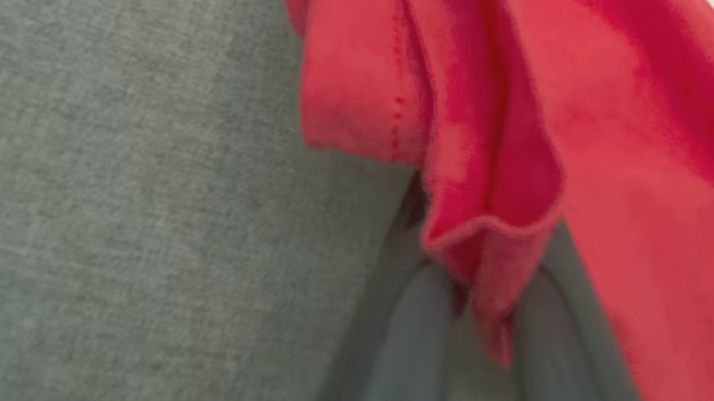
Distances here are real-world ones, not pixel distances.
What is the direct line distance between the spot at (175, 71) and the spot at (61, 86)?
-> 0.019 metres.
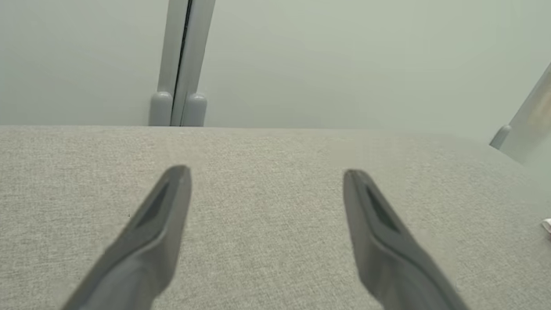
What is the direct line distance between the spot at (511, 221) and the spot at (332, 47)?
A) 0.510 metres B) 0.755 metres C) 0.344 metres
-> A
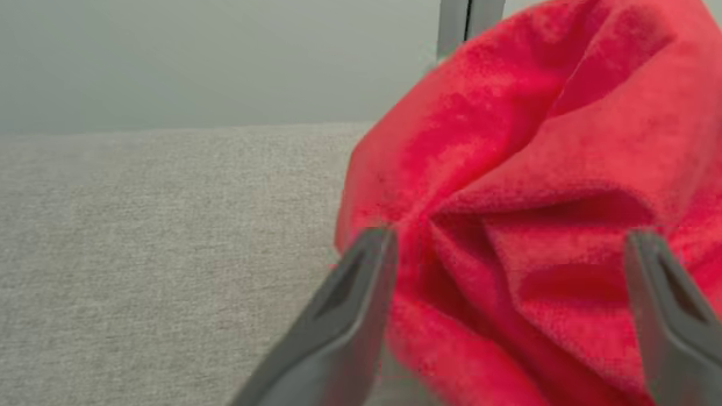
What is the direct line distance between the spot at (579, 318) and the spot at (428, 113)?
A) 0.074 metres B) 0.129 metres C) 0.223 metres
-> A
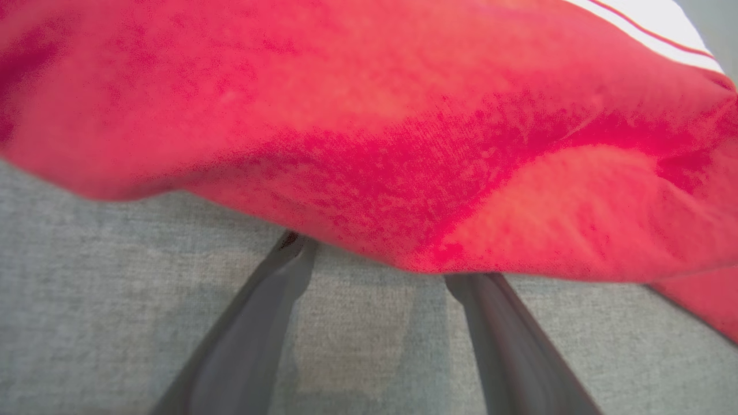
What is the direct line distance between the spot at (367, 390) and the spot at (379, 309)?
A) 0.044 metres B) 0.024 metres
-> B
